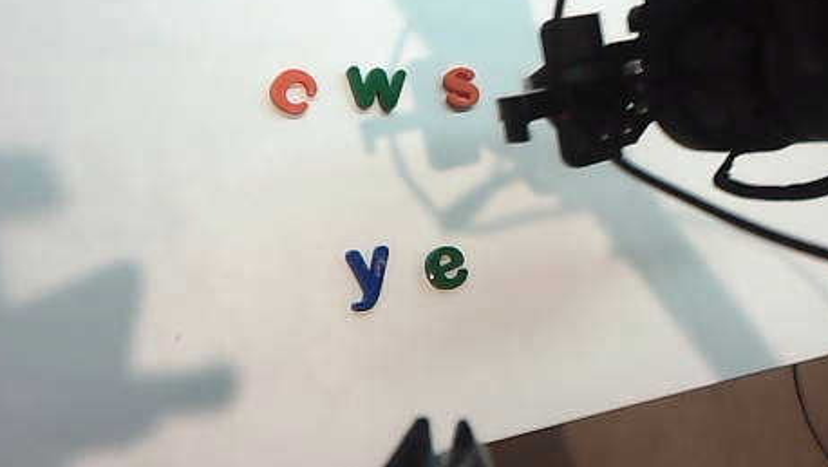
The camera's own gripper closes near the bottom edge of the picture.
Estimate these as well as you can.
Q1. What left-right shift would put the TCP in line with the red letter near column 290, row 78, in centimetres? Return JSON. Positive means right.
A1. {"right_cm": -11.7}

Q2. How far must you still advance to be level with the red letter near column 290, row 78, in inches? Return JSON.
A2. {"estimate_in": 13.0}

